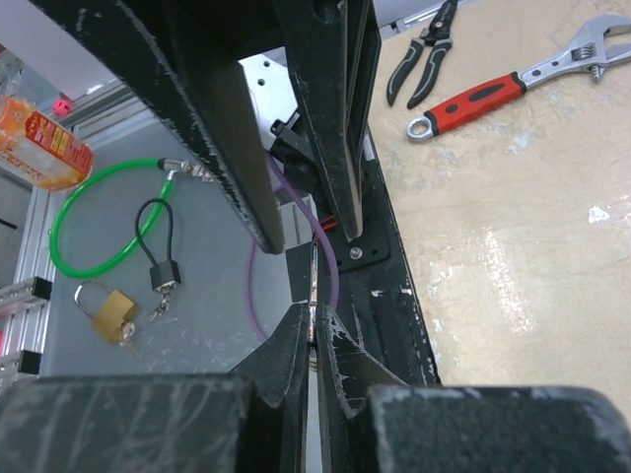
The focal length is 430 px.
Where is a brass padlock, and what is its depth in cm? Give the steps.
Location: (112, 324)
Edges: (98, 332), (117, 291)
Size in pixels = sqrt((117 - 98)^2 + (332 - 291)^2) = 45 px
Physical size: about 5.7 cm
Depth = focal length * physical size / size in pixels = 430 * 5.7 / 45 = 54.5 cm
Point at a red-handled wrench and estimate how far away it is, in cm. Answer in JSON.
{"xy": [586, 56], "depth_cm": 44.7}
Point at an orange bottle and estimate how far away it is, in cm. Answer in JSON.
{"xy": [14, 135], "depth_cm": 58.2}
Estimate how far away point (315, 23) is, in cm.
10.5
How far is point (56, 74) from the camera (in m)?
0.87
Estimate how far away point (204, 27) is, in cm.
13.4
